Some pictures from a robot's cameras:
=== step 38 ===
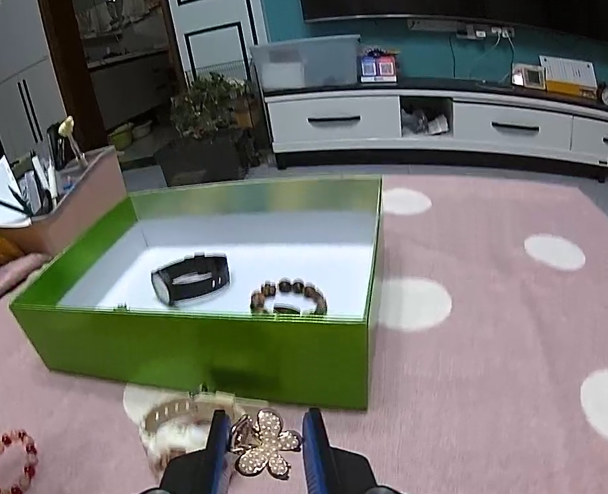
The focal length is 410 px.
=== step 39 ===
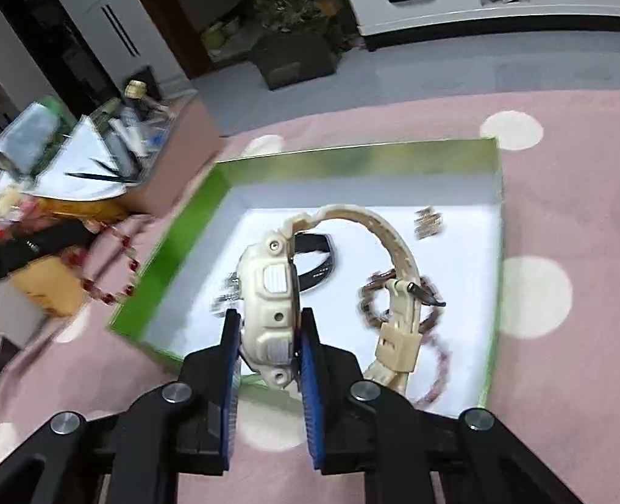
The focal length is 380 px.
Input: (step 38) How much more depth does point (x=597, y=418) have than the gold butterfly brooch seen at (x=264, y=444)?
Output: Point (x=597, y=418) sits 8.9 centimetres further back.
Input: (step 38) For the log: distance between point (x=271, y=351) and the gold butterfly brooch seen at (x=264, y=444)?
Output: Close to 11.2 centimetres.
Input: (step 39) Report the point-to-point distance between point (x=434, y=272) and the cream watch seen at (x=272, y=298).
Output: ~20.1 centimetres
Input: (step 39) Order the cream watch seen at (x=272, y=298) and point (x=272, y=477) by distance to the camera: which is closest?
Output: The cream watch seen at (x=272, y=298) sits closer.
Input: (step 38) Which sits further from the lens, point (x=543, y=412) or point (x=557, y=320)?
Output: That's point (x=557, y=320).
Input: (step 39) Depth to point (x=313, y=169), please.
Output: About 33.7 centimetres.
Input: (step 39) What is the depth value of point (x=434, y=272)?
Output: It's about 28.4 centimetres away.
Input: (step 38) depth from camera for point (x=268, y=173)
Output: 194.1 centimetres or so.
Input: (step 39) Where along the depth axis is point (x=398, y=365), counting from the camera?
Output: I'd estimate 14.2 centimetres.
